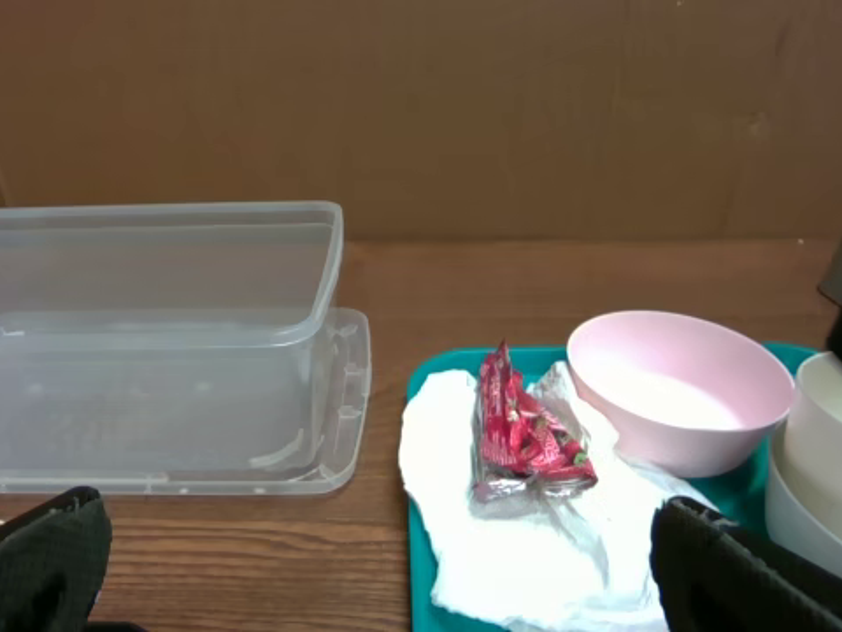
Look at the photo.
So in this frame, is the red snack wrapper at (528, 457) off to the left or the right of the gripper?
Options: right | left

right

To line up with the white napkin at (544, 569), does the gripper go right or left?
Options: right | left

right

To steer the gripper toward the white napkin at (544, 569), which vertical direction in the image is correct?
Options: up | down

down

